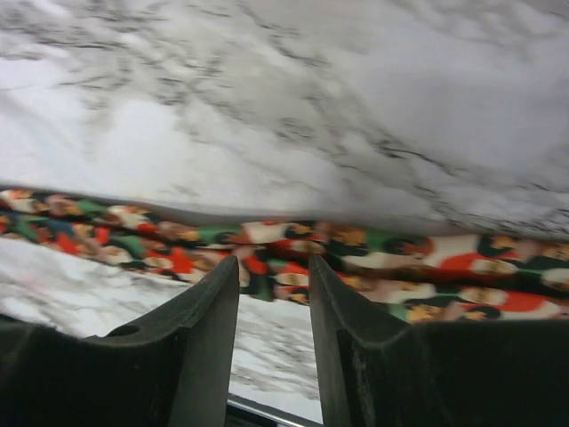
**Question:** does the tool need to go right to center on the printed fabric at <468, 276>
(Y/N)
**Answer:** Y

